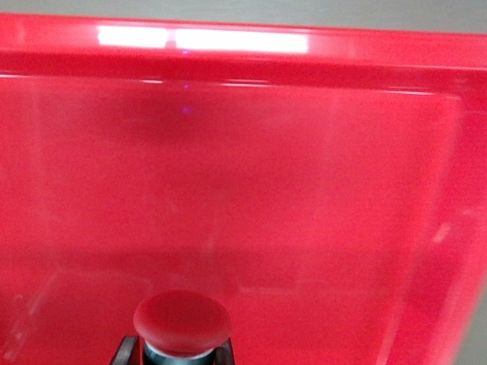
More than 7 centimeters wide: is that true of the red button?
Answer: nope
At what distance from the camera does the red tray appear in centimetres? Digits only.
Answer: 19.8
